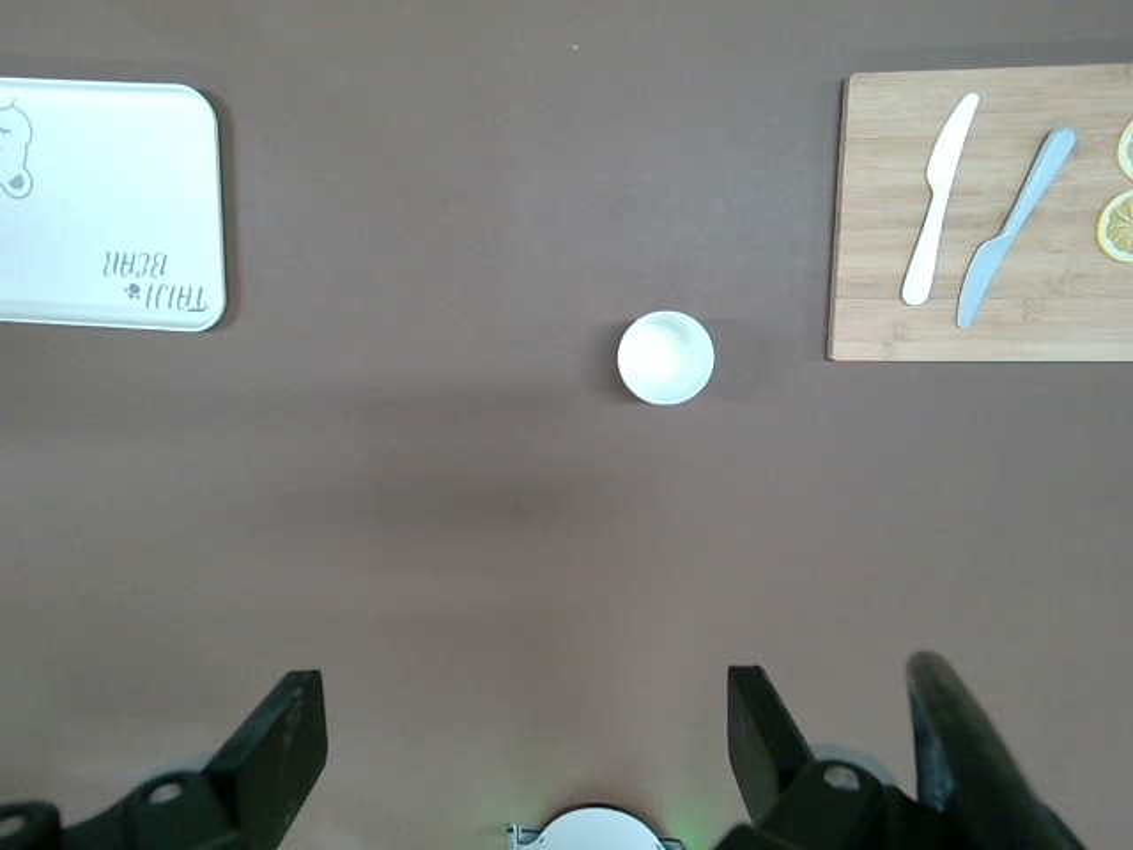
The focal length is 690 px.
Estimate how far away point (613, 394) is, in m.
0.645
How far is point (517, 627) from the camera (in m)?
0.700
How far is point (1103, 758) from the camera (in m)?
0.680
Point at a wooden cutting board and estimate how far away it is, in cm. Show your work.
Position in the image: (1059, 300)
Edge pixels: (980, 69), (980, 360)
Apparent size = 360 - 69 = 291 px
True size ≈ 23.9 cm
Distance from the camera = focal length * true size / apparent size = 690 * 23.9 / 291 = 56.7 cm
